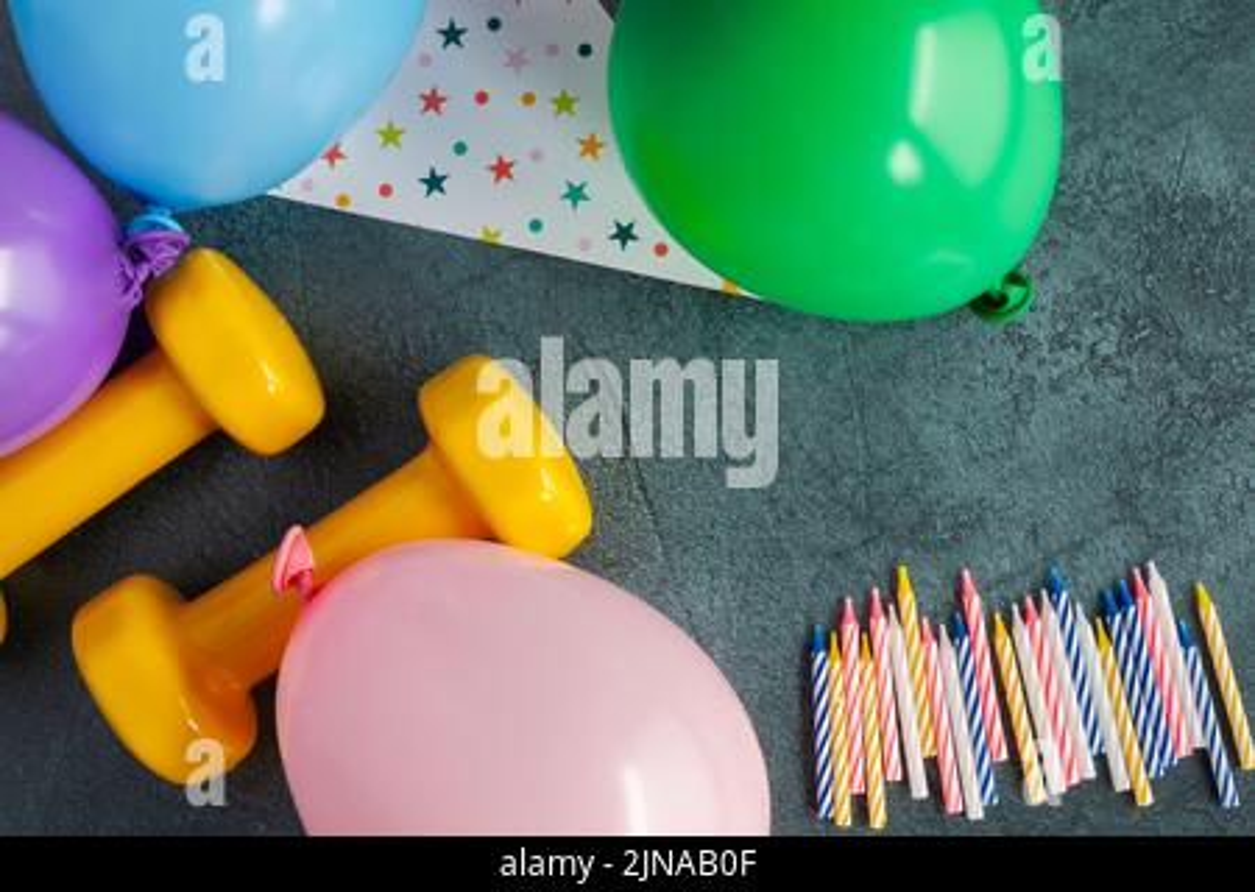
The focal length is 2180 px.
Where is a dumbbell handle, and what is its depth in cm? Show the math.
Pixel: (338, 544)
Edges: (199, 650), (453, 478)
Span in the image = sqrt((453 - 199)^2 + (650 - 478)^2) = 307 px
Real span: about 9.5 cm
Depth = focal length * real span / span in the image = 2180 * 9.5 / 307 = 67.5 cm
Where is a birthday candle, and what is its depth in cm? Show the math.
Pixel: (885, 687)
Edges: (874, 589), (893, 781)
Span in the image = sqrt((893 - 874)^2 + (781 - 589)^2) = 193 px
Real span: about 6.2 cm
Depth = focal length * real span / span in the image = 2180 * 6.2 / 193 = 70.0 cm
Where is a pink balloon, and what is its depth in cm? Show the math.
Pixel: (508, 703)
Edges: (285, 670), (759, 754)
Span in the image = sqrt((759 - 285)^2 + (754 - 670)^2) = 481 px
Real span: about 12.7 cm
Depth = focal length * real span / span in the image = 2180 * 12.7 / 481 = 57.6 cm
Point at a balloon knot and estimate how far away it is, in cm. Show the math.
Pixel: (149, 252)
Edges: (126, 305), (168, 213)
Span in the image = sqrt((168 - 126)^2 + (305 - 213)^2) = 101 px
Real span: about 2.9 cm
Depth = focal length * real span / span in the image = 2180 * 2.9 / 101 = 62.6 cm
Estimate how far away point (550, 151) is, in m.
0.711
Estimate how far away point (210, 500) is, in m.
0.708
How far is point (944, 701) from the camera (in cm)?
69.9
